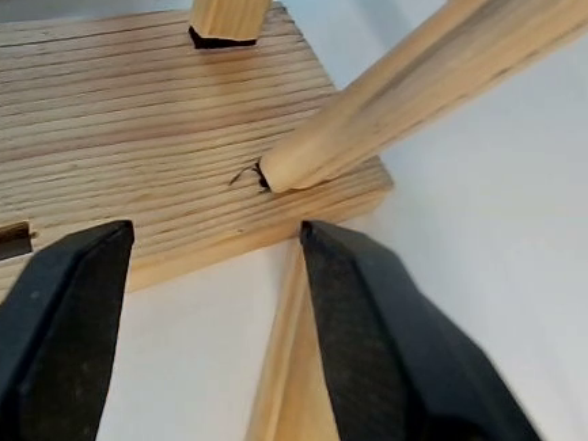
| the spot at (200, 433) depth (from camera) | 15.1 cm |
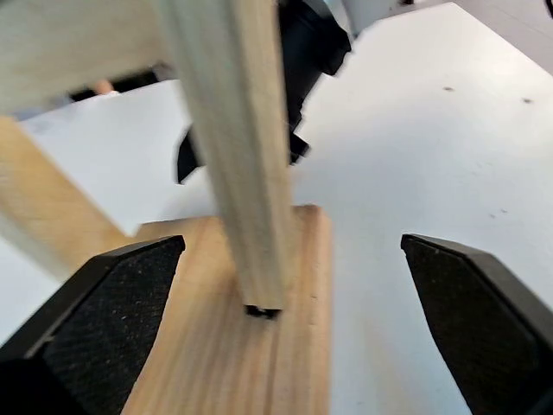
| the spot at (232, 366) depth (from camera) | 11.8 cm |
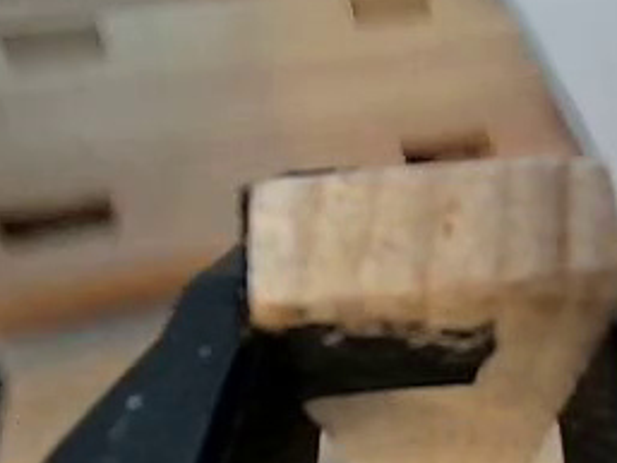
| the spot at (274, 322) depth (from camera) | 6.7 cm |
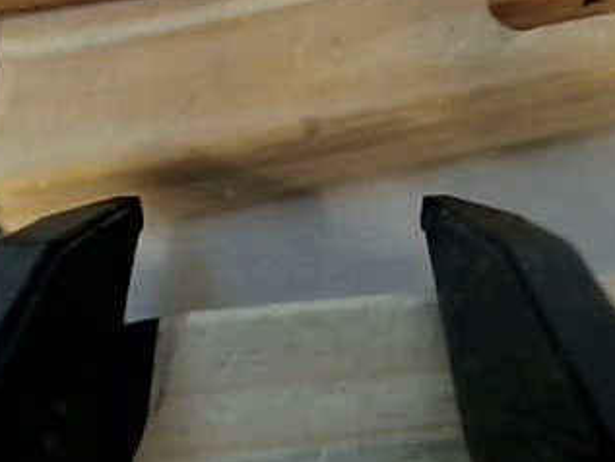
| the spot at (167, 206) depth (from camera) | 10.6 cm |
